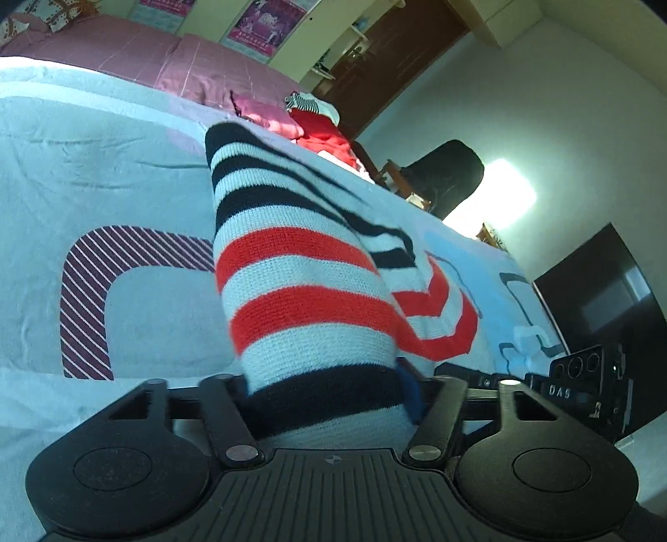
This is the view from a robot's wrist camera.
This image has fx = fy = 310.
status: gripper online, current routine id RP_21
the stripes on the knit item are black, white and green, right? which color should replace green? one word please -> red
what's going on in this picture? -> a black gripper is over a striped knit item on a light blue patterned sheet, with a room and a dark screen in the background.
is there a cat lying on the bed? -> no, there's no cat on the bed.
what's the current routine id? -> it's RP_21
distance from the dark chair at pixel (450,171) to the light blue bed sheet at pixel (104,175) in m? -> roughly 2.72 m
